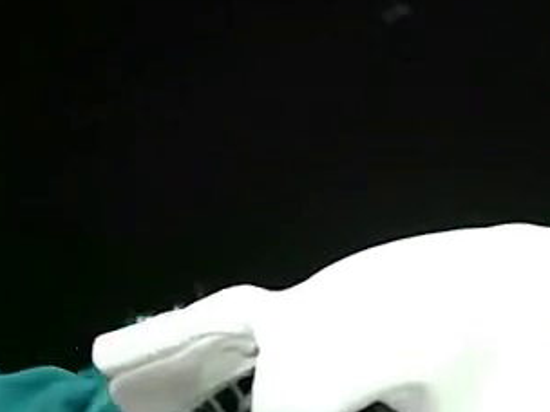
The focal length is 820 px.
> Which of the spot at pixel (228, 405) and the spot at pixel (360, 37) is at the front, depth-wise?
the spot at pixel (228, 405)
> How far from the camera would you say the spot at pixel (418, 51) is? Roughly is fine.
40 cm
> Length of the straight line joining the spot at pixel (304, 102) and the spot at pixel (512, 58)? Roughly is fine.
11 cm
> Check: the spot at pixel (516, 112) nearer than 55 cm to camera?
yes
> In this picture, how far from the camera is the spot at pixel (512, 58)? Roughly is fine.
37 cm
